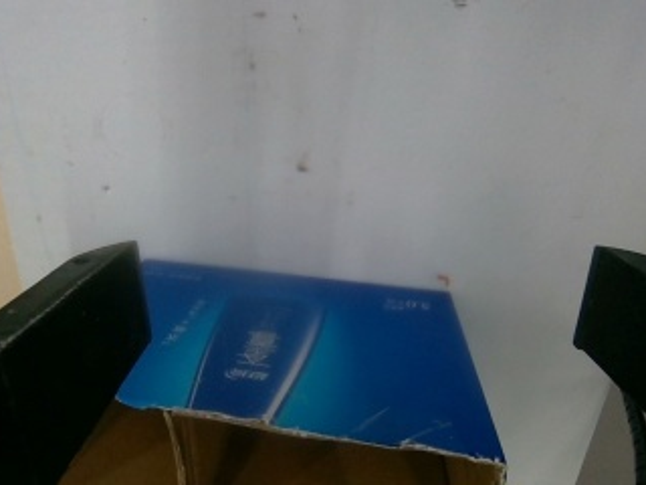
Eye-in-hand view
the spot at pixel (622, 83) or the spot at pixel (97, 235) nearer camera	the spot at pixel (622, 83)
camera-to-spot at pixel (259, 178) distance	322 mm
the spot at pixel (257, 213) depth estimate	331 mm
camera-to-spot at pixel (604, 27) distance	267 mm
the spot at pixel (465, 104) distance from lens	290 mm
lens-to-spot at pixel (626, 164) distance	294 mm
